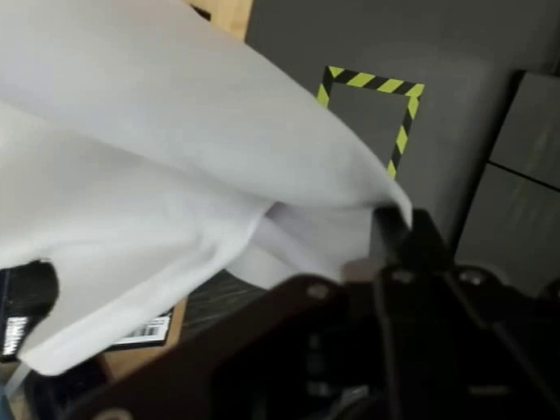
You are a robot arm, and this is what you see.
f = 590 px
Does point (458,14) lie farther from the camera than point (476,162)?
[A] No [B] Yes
A
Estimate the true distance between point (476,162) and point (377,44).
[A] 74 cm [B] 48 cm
A
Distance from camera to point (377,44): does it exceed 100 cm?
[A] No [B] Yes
B
